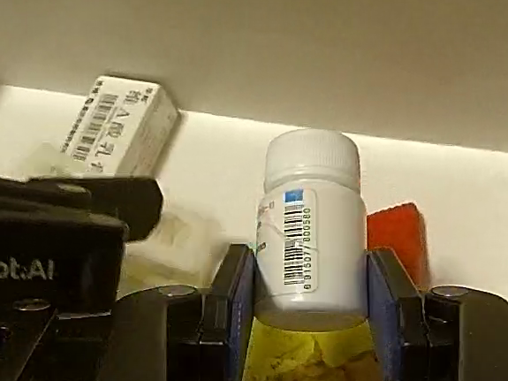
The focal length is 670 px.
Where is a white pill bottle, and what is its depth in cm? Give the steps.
Position in the image: (313, 209)
Edge pixels: (309, 331), (312, 129)
Size in pixels = √((312 - 309)² + (331 - 129)²) = 202 px
Real size ≈ 4.6 cm
Distance from the camera = focal length × real size / size in pixels = 670 × 4.6 / 202 = 15.3 cm
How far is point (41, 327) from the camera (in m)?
0.083
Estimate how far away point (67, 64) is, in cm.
32.8
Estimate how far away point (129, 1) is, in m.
0.265
